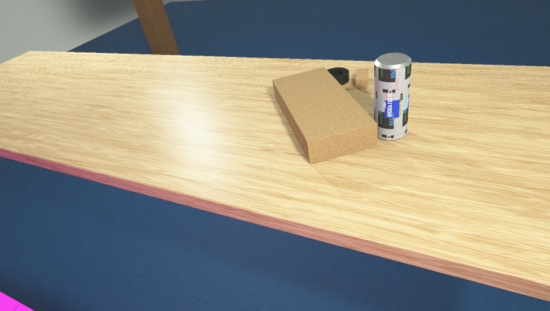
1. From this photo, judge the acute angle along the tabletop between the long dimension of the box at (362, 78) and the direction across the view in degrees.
about 78 deg
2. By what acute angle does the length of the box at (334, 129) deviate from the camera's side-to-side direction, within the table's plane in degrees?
about 77 deg
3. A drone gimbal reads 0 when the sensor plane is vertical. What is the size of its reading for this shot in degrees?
about 36 deg
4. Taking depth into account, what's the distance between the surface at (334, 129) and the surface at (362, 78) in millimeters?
about 232mm
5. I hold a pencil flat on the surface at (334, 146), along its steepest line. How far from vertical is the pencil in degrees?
about 0 deg
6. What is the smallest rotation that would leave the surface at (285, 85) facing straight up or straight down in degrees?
about 0 deg
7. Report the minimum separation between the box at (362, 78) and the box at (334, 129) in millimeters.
about 50mm
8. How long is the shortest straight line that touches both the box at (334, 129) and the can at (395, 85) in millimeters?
about 10mm
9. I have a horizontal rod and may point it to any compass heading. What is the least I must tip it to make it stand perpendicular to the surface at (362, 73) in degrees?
about 90 deg
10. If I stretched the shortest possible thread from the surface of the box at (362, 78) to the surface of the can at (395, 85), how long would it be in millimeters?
about 145mm
